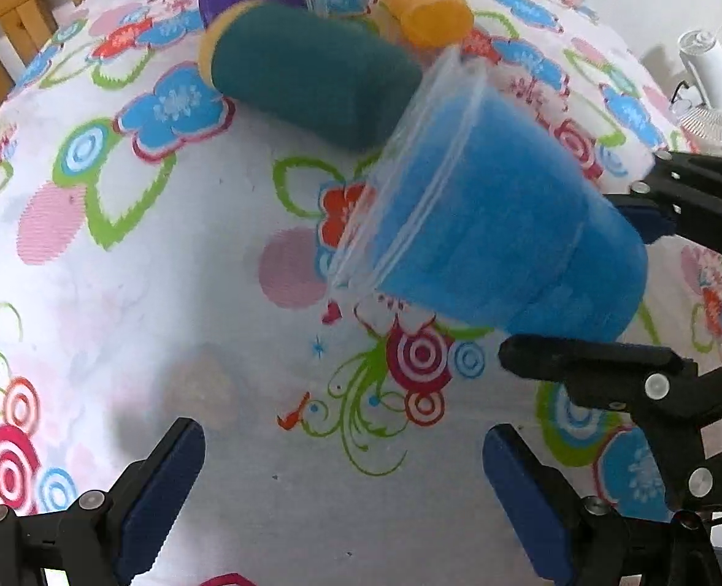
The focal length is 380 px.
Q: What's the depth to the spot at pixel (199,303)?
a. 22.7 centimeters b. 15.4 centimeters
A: b
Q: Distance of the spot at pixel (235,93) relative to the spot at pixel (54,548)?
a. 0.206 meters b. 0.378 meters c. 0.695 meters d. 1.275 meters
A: a
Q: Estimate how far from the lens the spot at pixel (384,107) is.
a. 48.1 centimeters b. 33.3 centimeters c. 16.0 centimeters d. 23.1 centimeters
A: c
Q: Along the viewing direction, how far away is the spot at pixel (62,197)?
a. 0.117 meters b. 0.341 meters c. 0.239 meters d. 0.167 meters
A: d
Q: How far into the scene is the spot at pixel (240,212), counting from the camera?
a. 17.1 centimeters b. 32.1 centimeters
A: a
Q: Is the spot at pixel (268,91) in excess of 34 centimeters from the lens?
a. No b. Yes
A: a
